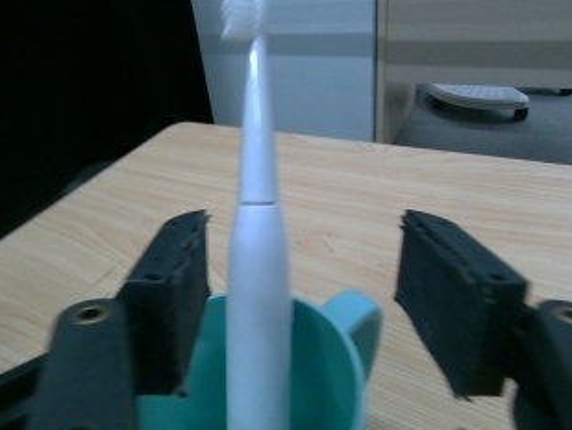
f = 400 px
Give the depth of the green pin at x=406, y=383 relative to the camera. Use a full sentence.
The camera can't see the green pin from here.
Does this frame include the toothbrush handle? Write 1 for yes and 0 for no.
1
